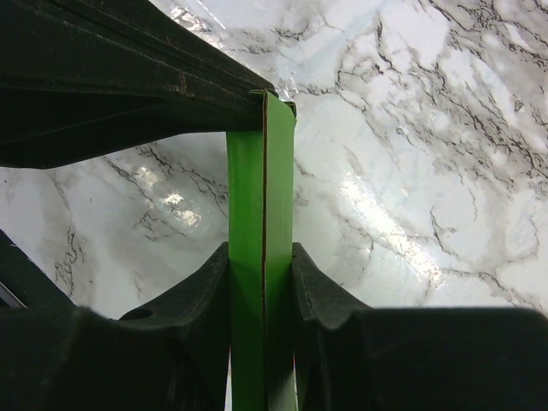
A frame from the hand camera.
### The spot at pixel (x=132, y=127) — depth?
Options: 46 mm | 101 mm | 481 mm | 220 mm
101 mm

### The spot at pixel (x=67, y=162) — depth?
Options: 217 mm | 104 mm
104 mm

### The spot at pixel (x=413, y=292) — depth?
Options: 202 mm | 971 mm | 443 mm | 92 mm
202 mm

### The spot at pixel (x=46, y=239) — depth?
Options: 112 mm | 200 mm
200 mm

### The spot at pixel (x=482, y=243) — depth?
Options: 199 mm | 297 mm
199 mm

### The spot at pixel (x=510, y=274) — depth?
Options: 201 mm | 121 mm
201 mm

